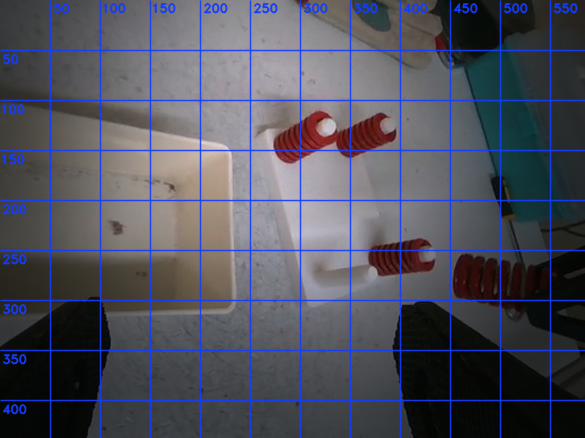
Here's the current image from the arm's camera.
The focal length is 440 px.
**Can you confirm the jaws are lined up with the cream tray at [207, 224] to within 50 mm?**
No

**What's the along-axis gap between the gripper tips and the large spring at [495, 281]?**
About 138 mm

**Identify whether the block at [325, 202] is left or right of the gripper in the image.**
Right

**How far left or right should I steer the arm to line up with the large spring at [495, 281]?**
Right by 143 mm

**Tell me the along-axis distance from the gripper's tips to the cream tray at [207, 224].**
About 193 mm

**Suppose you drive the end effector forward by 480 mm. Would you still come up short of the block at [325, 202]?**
No

